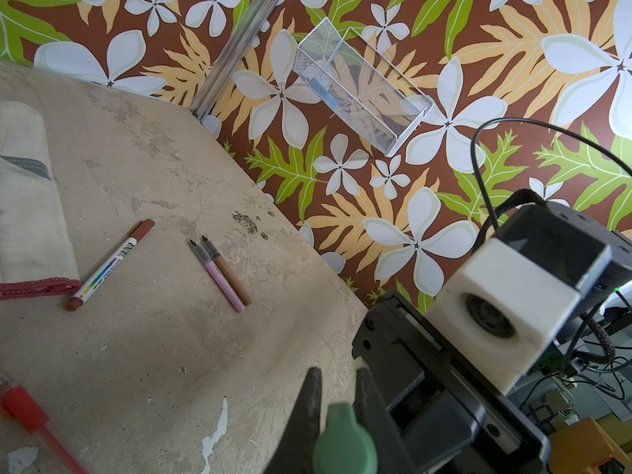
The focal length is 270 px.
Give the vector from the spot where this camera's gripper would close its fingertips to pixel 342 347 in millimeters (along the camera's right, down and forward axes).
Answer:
(43, 141, 394)

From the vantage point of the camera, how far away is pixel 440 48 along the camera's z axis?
546 millimetres

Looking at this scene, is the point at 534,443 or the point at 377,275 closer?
the point at 534,443

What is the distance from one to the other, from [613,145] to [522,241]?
0.685 m

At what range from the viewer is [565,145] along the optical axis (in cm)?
50.9

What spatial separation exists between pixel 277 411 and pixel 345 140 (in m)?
0.550

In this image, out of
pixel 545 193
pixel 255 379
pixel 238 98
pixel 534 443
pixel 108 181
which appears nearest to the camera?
pixel 534 443

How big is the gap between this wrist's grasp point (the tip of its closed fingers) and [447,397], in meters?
0.061

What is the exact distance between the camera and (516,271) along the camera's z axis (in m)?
0.079

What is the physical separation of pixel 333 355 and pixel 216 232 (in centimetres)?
27.5

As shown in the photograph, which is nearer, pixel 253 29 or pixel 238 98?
pixel 253 29

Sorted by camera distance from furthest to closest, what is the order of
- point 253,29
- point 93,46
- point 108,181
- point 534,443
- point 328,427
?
1. point 253,29
2. point 93,46
3. point 108,181
4. point 534,443
5. point 328,427

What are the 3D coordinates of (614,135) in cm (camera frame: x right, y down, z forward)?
(59.7, -18.9, 48.0)

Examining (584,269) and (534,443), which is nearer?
(584,269)

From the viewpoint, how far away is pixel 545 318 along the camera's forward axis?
0.071 m

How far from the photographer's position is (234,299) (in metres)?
0.377

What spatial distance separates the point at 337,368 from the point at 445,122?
528 millimetres

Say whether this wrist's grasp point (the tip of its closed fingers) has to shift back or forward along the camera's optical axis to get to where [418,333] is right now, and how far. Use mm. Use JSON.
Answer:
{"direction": "forward", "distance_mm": 46}

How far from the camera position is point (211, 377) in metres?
0.295

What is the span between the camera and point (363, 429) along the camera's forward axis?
6.5cm

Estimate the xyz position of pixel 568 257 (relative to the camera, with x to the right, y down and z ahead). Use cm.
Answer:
(8.1, 0.6, 7.9)

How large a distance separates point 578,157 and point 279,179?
0.686 metres

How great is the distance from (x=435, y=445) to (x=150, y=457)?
22.8 cm

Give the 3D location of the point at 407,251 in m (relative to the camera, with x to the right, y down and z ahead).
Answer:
(0.236, 0.036, 0.666)

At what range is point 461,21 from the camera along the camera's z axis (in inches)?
20.63

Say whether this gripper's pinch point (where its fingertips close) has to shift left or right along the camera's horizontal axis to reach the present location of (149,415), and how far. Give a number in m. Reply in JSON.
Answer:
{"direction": "left", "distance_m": 0.148}

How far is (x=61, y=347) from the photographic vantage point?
0.763ft
